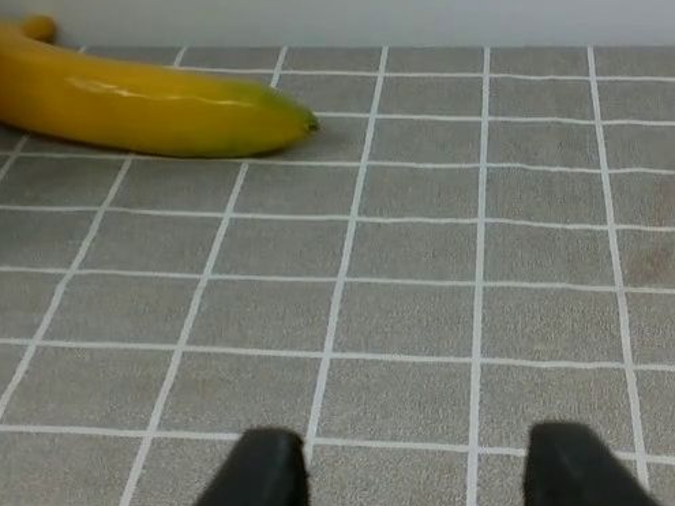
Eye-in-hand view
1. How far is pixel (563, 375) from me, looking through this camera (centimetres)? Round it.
Approx. 39 centimetres.
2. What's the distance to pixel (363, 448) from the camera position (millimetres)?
Approx. 365 millimetres.
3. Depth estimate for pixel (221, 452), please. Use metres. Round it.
Approx. 0.37 metres.
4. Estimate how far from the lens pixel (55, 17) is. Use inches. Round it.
Approx. 24 inches.
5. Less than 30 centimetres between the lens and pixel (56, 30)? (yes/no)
No.
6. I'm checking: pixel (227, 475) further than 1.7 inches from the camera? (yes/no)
Yes.
